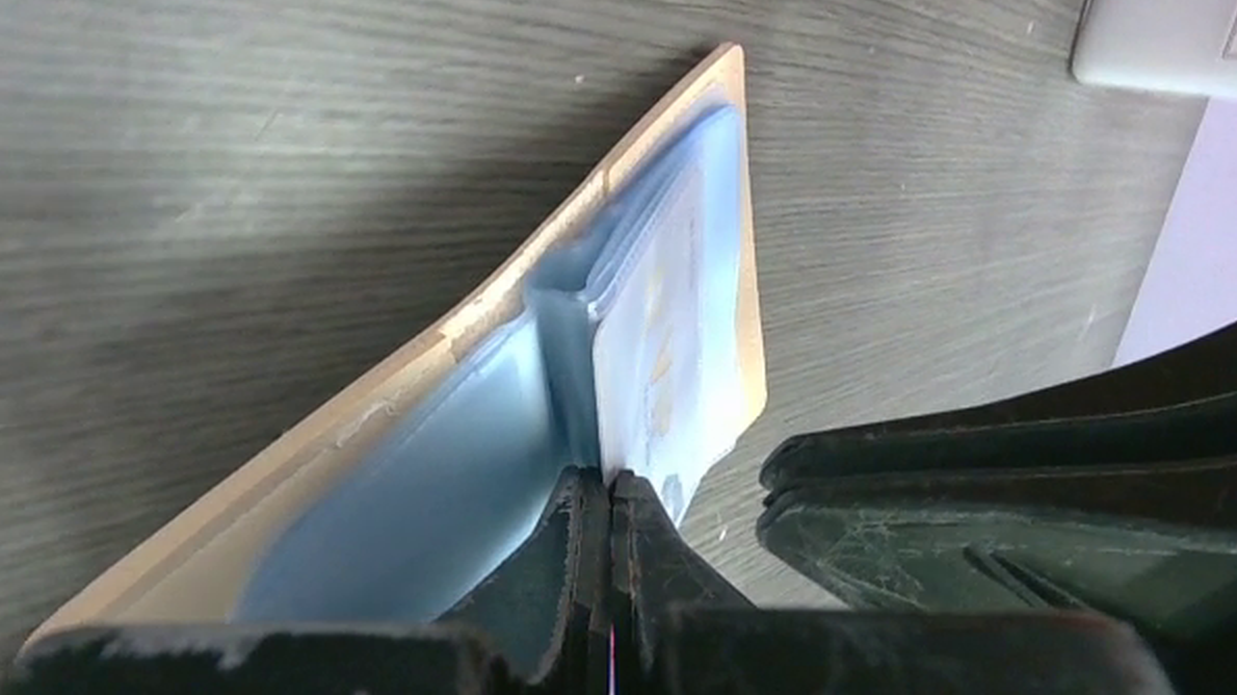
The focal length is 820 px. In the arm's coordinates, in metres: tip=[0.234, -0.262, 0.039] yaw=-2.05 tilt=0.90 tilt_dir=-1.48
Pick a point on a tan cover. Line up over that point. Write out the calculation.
Tan cover: pixel (188, 575)
Where the gripper would land: (510, 437)
Error right in the image ≈ -0.068 m
Error up in the image ≈ 0.013 m, after correcting for the viewing angle (in raw pixels, the point is below the landing spot)
Image right, in the arm's axes = (cos(yaw), sin(yaw)) = (cos(-2.05), sin(-2.05)) = (-0.461, -0.887)
Image up, in the arm's axes = (-sin(yaw), cos(yaw)) = (0.887, -0.461)
Move = error right * image right + error up * image up = -0.068 * (-0.461, -0.887) + 0.013 * (0.887, -0.461) = (0.043, 0.054) m
New position = tip + move = (0.234, -0.262) + (0.043, 0.054) = (0.277, -0.208) m
Length of the move = sqrt(0.043^2 + 0.054^2) = 0.069 m
Lined up already (within 0.02 m)? 0.069 >= 0.02, so no
